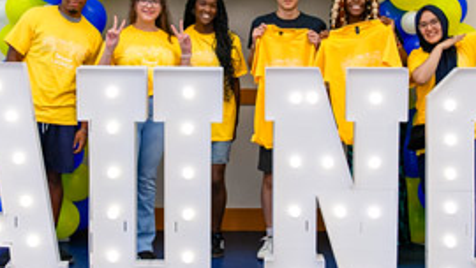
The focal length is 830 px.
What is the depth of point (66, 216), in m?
4.383
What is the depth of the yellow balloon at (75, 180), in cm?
432.0
